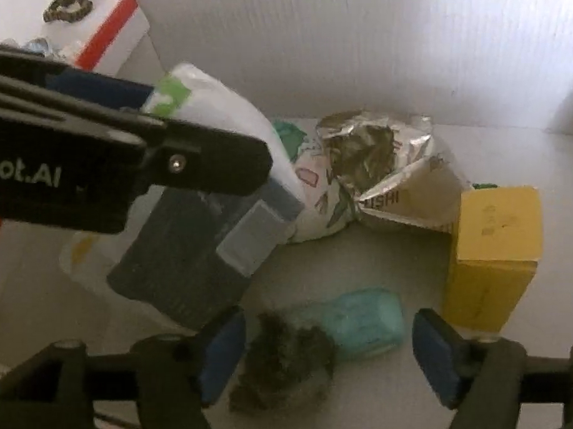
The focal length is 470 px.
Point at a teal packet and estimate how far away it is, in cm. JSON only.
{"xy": [363, 324], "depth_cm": 20.4}
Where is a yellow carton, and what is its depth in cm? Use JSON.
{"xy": [495, 252], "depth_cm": 15.7}
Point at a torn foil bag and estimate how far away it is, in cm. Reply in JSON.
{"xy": [379, 152], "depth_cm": 21.2}
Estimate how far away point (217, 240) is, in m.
0.18
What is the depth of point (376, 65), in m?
0.26
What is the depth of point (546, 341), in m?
0.21
